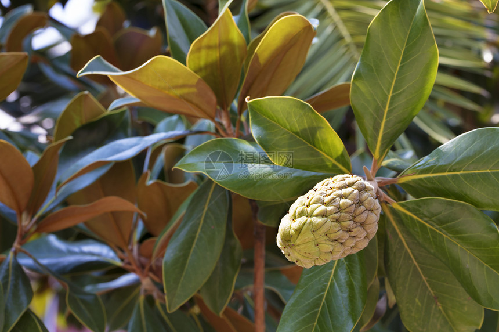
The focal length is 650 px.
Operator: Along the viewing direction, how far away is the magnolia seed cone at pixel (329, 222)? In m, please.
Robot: 0.520 metres
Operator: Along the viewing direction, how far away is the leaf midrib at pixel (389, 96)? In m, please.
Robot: 0.574 metres
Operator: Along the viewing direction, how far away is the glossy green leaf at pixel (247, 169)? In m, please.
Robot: 0.599 metres
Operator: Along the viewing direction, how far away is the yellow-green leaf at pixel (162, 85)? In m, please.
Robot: 0.629 metres
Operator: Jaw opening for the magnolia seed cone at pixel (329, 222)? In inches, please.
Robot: 2.4 inches
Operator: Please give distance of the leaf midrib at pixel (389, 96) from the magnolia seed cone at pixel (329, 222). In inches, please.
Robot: 5.2 inches
